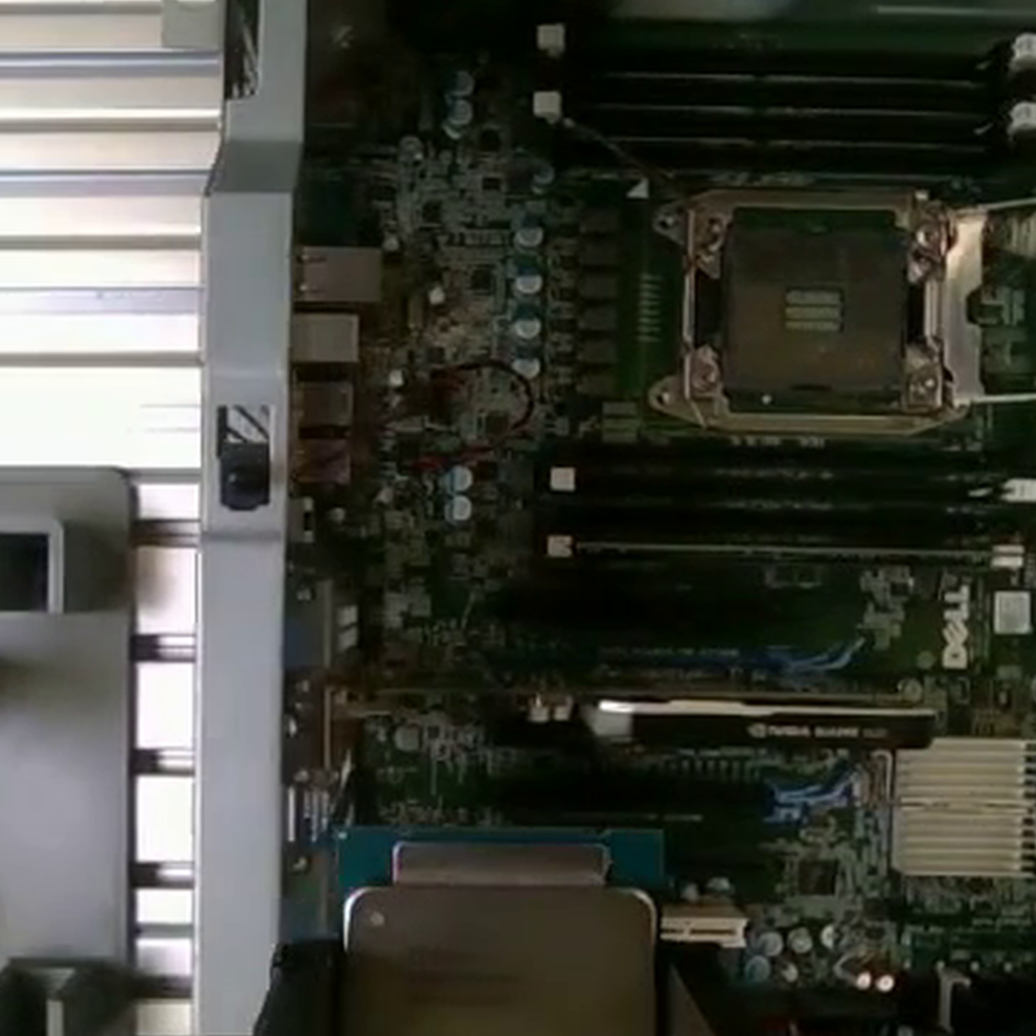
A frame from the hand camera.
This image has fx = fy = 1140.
**Question:** Please tell me the depth of the finned heat sink as seen from the camera. No need to be exact.
**Answer:** approximately 36 centimeters

**Question:** Ignore everything else; how wide is the finned heat sink? No need to be exact.
**Answer:** approximately 5 centimeters

**Question:** The cpu at (495, 1020) is how far from the finned heat sink at (971, 804)? No need to be exact.
**Answer:** approximately 27 centimeters

**Question:** At what distance from the camera does the cpu appear? No need to be exact.
**Answer:** approximately 16 centimeters

